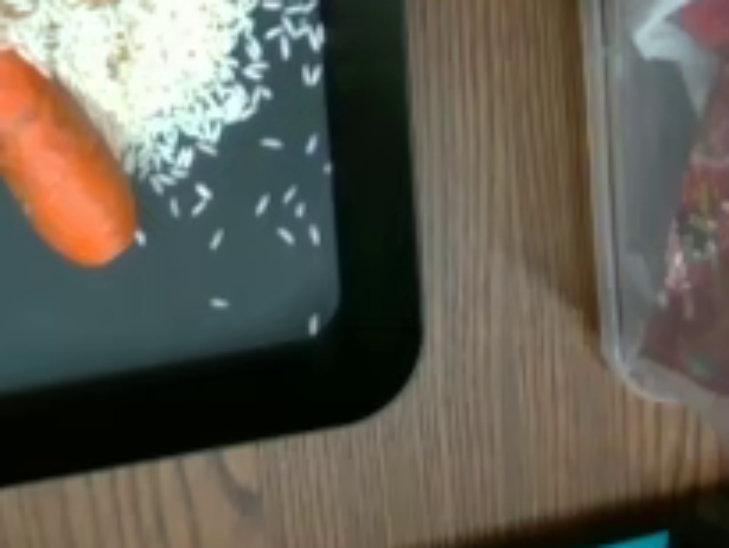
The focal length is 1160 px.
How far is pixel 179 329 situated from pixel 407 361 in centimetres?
7.4

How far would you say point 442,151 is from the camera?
1.199 ft

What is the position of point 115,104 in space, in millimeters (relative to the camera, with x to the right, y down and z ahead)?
(-69, -47, 313)

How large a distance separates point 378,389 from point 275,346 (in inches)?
1.41

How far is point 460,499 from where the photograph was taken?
0.405 meters

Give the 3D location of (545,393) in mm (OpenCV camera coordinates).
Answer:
(57, 38, 405)

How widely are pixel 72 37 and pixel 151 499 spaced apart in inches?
5.91

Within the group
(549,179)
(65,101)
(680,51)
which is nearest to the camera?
(65,101)

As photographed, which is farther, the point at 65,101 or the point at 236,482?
the point at 236,482

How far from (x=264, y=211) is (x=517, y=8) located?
0.099 metres

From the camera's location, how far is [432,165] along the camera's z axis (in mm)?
366

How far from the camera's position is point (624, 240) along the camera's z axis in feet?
1.270

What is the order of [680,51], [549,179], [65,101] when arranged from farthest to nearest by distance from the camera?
1. [549,179]
2. [680,51]
3. [65,101]

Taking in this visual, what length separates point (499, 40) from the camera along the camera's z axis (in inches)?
14.25

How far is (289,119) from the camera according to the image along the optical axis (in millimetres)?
342

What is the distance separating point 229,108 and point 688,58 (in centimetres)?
13.3

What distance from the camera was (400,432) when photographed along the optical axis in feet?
1.279

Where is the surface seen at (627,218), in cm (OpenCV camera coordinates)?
(8.0, -1.8, 38.4)

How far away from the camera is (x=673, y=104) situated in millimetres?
364

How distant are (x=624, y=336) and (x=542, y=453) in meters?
0.048

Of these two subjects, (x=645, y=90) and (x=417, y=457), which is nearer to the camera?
(x=645, y=90)

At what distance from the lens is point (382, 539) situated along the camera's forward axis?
0.399 meters
